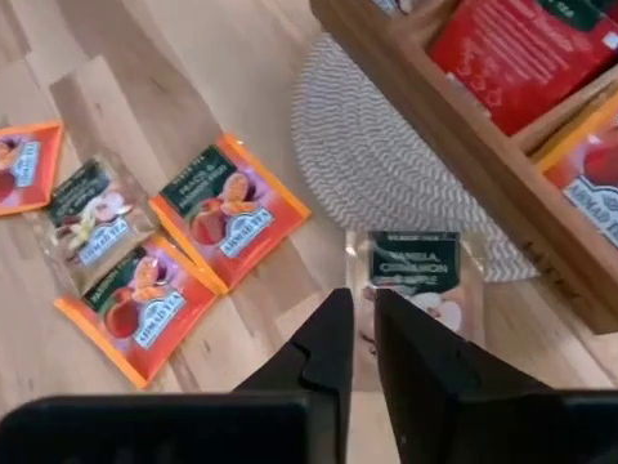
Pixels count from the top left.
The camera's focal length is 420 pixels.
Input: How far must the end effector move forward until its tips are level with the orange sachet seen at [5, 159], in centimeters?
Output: Something like 17.3 cm.
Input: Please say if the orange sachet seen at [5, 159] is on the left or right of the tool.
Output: Going by the photo, left.
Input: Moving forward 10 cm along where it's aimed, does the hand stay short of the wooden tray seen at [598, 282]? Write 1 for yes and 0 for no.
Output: 0
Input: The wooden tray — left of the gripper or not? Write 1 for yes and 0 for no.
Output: 0
